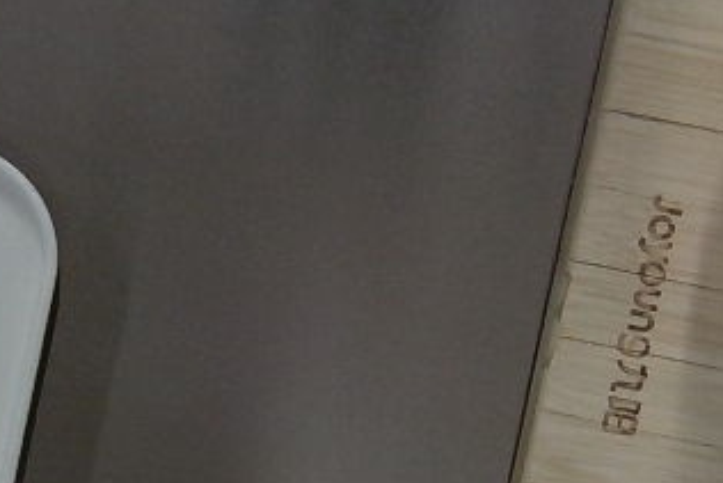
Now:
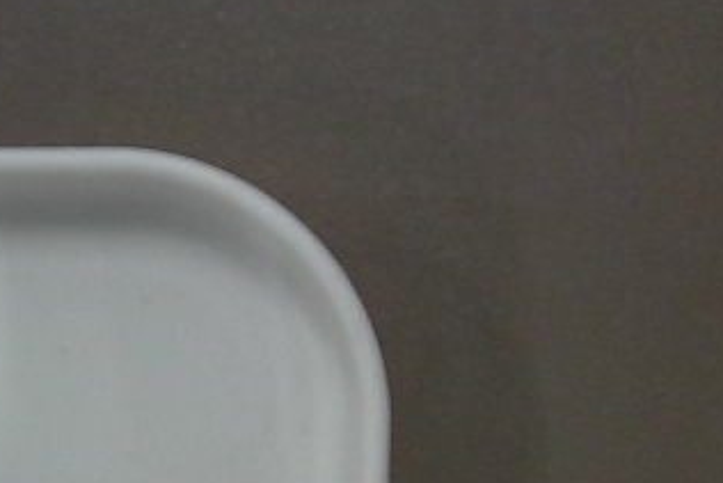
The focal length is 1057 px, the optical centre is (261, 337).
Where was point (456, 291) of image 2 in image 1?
[136, 252]
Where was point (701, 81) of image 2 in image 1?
[255, 192]
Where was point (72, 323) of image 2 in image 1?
out of view
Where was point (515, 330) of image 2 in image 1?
[156, 275]
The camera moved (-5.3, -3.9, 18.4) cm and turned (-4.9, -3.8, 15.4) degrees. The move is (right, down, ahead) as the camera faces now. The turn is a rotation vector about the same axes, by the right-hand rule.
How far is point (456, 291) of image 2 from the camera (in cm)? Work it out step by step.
In image 1: (136, 252)
Lens distortion: small
Without the rotation = (136, 252) rotated by (4.9, 3.8, -15.4) degrees = (175, 189)
Disparity in x = 175 − 456 = -281 px
Pixels from centre = 175 − 261 = -86 px
Depth = (focal length × move right − pixels from centre × move ahead) / disparity = (1057 × (-5.3) − (-86) × 18.4) / (-281) = (-5602.1 − (-1582.4)) / (-281) = -4019.7 / (-281) = 14.3 cm
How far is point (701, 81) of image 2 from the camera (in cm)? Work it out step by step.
In image 1: (255, 192)
Lens distortion: small
Without the rotation = (255, 192) rotated by (4.9, 3.8, -15.4) degrees = (274, 97)
Disparity in x = 274 − 701 = -427 px
Pixels from centre = 274 − 261 = 13 px
Depth = (focal length × move right − pixels from centre × move ahead) / disparity = (1057 × (-5.3) − 13 × 18.4) / (-427) = (-5602.1 − 239.2) / (-427) = -5841.3 / (-427) = 13.7 cm
